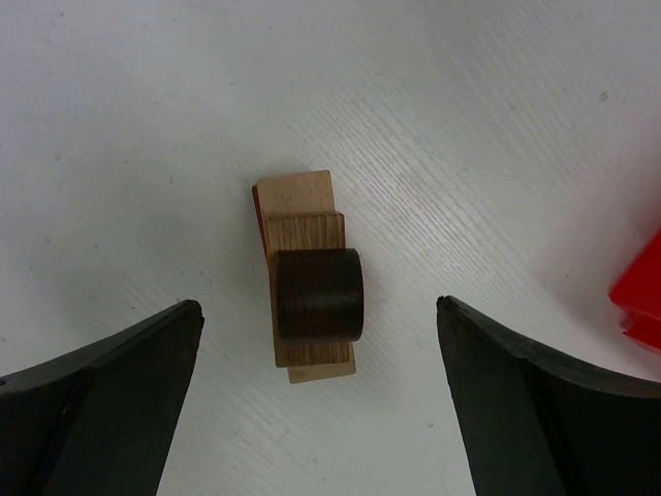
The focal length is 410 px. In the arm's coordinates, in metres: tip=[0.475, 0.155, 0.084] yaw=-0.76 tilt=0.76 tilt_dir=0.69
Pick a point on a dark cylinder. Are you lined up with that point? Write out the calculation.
Dark cylinder: pixel (318, 297)
Where the gripper would land if it went straight down: (318, 303)
Offset right in the picture ≈ 0.000 m
Offset up in the picture ≈ 0.004 m
Picture right, in the arm's axes = (cos(yaw), sin(yaw)) = (cos(-0.76), sin(-0.76)) = (0.725, -0.689)
Picture up, in the arm's axes = (-sin(yaw), cos(yaw)) = (0.689, 0.725)
Move = offset right · picture right + offset up · picture up = 0.000 · (0.725, -0.689) + 0.004 · (0.689, 0.725) = (0.003, 0.003) m
New position = tip + move = (0.475, 0.155) + (0.003, 0.003) = (0.478, 0.158) m
Distance to move = √(0.003² + 0.003²) = 0.004 m
Lined up (within 0.02 m)? 0.004 < 0.02, so yes
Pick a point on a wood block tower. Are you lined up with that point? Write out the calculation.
Wood block tower: pixel (309, 216)
Where the gripper would land if it went straight down: (318, 303)
Offset right in the picture ≈ -0.002 m
Offset up in the picture ≈ 0.031 m
Picture right, in the arm's axes = (cos(yaw), sin(yaw)) = (cos(-0.76), sin(-0.76)) = (0.725, -0.689)
Picture up, in the arm's axes = (-sin(yaw), cos(yaw)) = (0.689, 0.725)
Move = offset right · picture right + offset up · picture up = -0.002 · (0.725, -0.689) + 0.031 · (0.689, 0.725) = (0.020, 0.024) m
New position = tip + move = (0.475, 0.155) + (0.020, 0.024) = (0.495, 0.179) m
Distance to move = √(0.020² + 0.024²) = 0.031 m
Lined up (within 0.02 m)? 0.031 ≥ 0.02, so no
